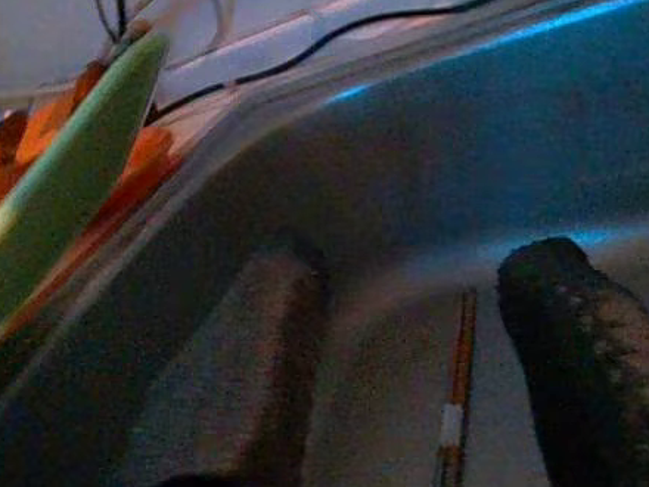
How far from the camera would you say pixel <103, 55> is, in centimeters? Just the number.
56.2

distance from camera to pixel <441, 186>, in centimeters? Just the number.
41.6

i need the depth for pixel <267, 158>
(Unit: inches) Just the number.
16.1

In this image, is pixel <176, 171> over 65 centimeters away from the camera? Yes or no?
No.

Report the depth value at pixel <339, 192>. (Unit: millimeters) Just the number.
424

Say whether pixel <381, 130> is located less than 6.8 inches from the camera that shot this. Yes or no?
No.

